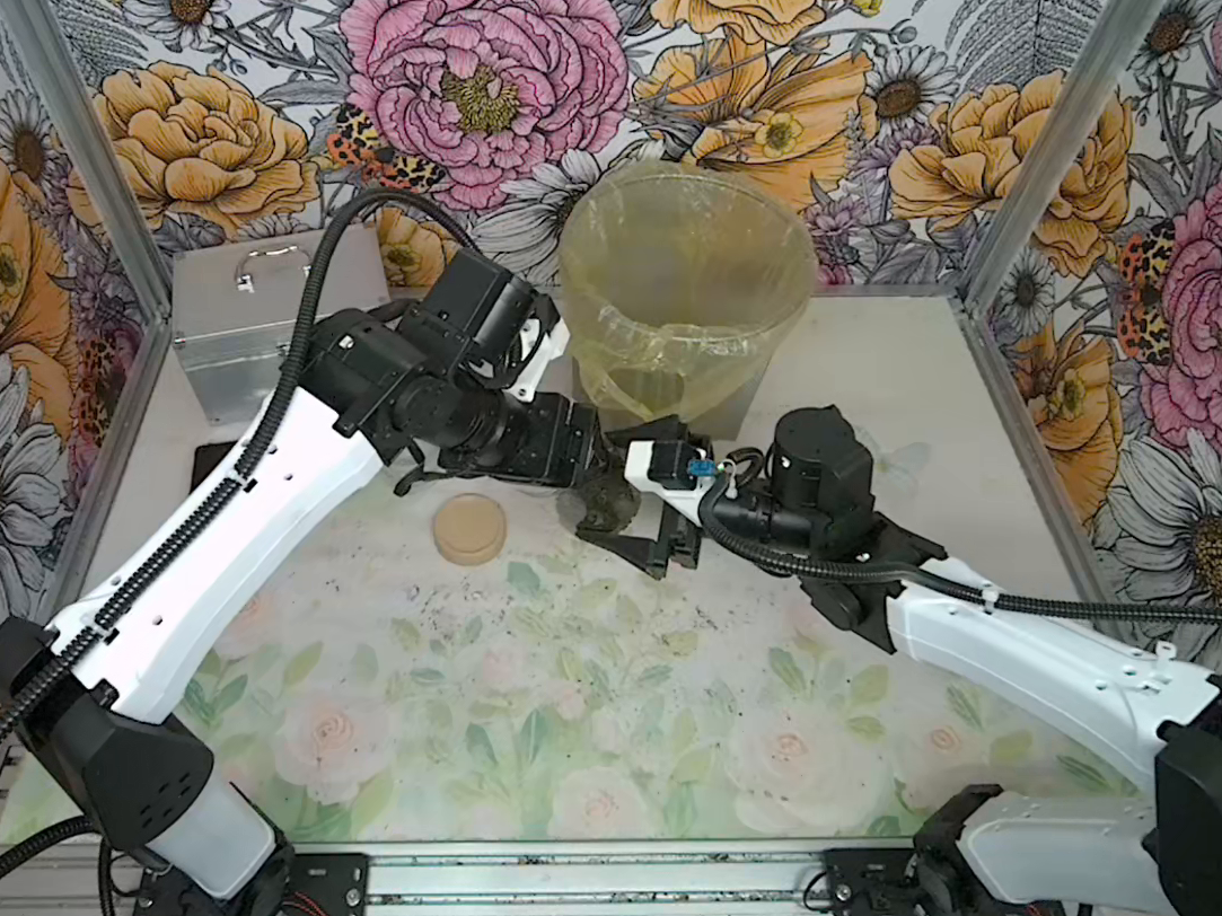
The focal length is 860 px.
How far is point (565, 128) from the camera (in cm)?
106.5
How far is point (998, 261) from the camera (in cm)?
120.5
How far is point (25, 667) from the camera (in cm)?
41.8
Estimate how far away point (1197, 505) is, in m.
0.874
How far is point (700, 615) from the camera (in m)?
0.925
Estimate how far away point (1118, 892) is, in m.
0.526
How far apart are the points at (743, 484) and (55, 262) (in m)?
0.836
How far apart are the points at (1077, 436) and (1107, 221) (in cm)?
26.0
